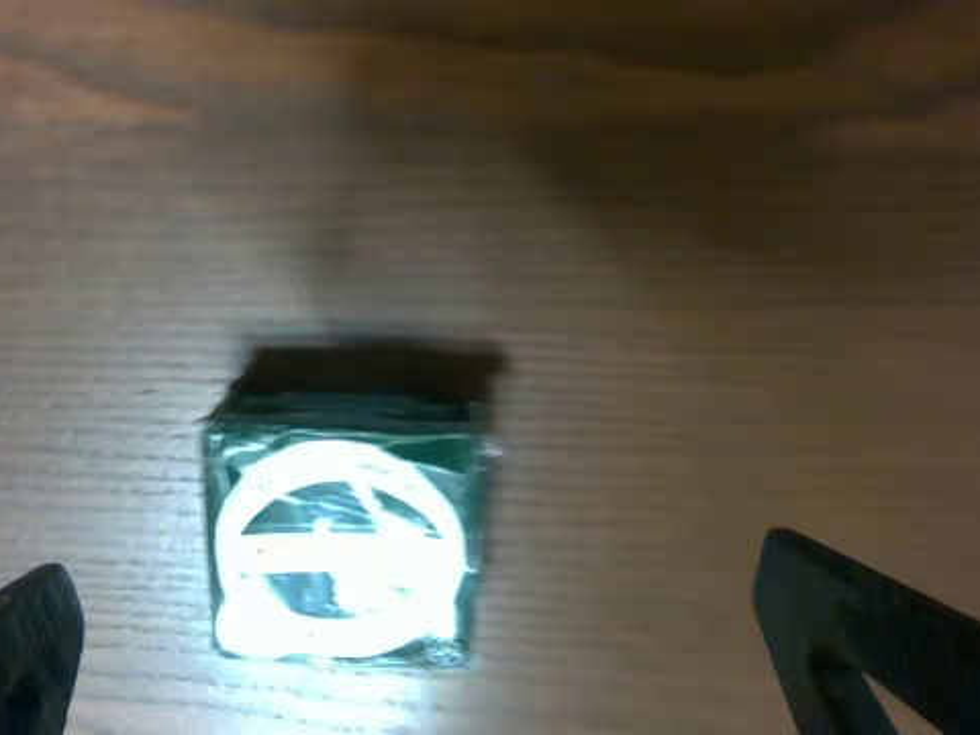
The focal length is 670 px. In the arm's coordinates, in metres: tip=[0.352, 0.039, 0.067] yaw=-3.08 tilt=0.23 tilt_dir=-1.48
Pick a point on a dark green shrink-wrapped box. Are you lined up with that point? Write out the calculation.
Dark green shrink-wrapped box: pixel (348, 427)
Spot straight below the gripper: (400, 478)
Error right in the picture: about -0.011 m
Error up in the picture: about 0.011 m
Picture right, in the arm's axes = (cos(yaw), sin(yaw)) = (cos(-3.08), sin(-3.08)) = (-0.998, -0.062)
Picture up, in the arm's axes = (-sin(yaw), cos(yaw)) = (0.062, -0.998)
Move = error right * picture right + error up * picture up = -0.011 * (-0.998, -0.062) + 0.011 * (0.062, -0.998) = (0.012, -0.010) m
Target = tip + move = (0.352, 0.039) + (0.012, -0.010) = (0.364, 0.029) m
Distance to move = sqrt(0.012^2 + (-0.010)^2) = 0.016 m
Lined up (within 0.02 m)? 0.016 < 0.02, so yes
